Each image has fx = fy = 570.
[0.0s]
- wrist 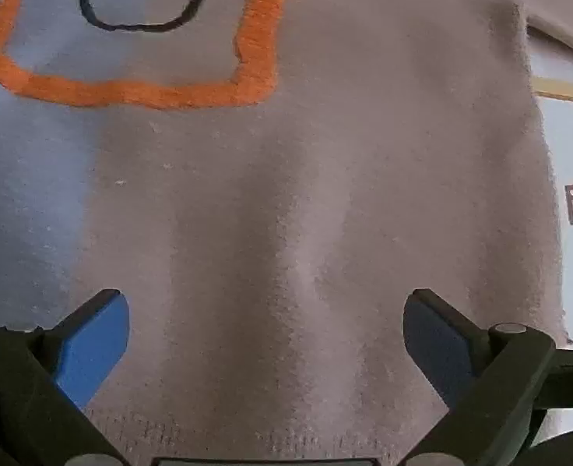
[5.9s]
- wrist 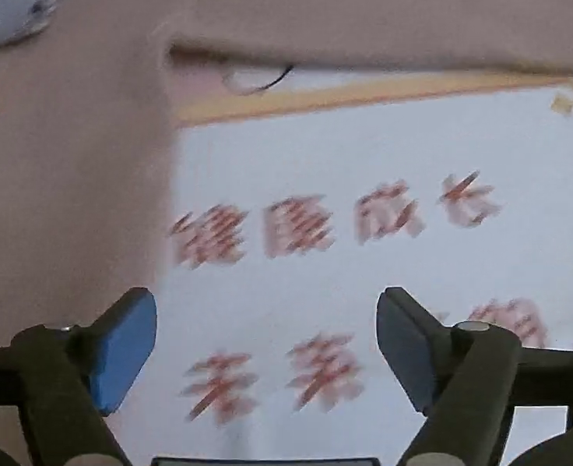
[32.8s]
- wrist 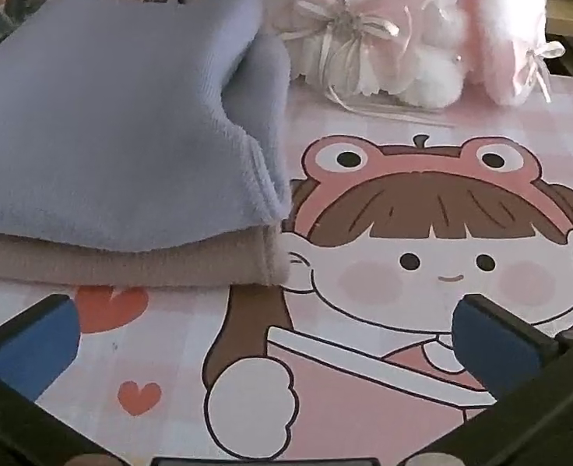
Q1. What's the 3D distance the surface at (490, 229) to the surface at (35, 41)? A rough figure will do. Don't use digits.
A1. eleven inches

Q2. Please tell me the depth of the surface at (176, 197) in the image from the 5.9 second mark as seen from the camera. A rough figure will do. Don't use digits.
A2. ten inches

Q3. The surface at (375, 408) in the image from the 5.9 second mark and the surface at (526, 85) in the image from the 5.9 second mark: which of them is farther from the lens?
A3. the surface at (526, 85) in the image from the 5.9 second mark

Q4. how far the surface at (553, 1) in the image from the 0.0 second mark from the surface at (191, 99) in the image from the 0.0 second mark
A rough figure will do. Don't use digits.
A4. ten inches

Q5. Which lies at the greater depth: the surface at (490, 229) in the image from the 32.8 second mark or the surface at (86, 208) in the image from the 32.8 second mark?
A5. the surface at (490, 229) in the image from the 32.8 second mark

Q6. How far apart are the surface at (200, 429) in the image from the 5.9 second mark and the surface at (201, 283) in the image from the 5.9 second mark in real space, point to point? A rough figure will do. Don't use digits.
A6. two inches

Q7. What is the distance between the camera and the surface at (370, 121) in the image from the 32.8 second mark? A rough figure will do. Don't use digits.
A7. fourteen inches

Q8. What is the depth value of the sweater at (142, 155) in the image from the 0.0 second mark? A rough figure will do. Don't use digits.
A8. eight inches

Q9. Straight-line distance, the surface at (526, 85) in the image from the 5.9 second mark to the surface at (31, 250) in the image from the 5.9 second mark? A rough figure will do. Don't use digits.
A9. ten inches

